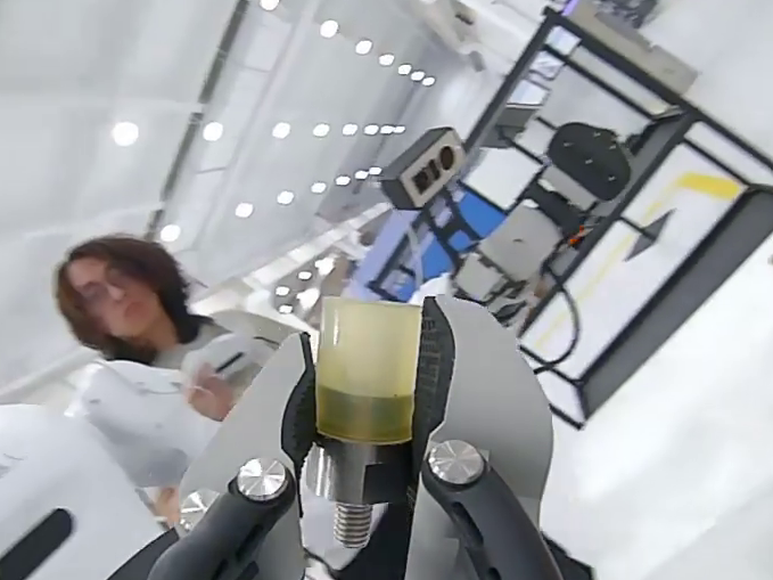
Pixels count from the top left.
Question: Would the yellowish rubber bumper make it through a 1 cm-wide passage?
Answer: No

Question: Compute the depth of the yellowish rubber bumper in camera coordinates. Measure in centimetres. Reply in plain English.
Answer: Depth: 11.5 cm.

